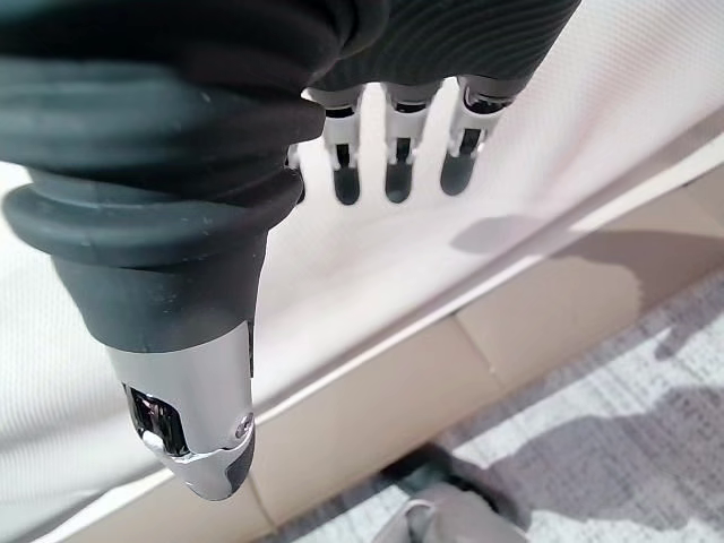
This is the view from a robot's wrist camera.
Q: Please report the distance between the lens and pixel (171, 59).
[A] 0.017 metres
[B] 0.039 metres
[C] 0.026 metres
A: B
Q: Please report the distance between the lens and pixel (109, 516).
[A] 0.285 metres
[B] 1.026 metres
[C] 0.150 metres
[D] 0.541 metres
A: A
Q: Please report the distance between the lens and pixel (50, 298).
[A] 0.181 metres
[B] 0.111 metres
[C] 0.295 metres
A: A
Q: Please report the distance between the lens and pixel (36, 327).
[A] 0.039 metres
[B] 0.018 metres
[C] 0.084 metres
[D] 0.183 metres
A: D
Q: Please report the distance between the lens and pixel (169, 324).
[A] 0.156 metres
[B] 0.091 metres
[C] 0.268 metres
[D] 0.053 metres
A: D
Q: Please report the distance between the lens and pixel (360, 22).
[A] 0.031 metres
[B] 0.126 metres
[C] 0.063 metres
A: C
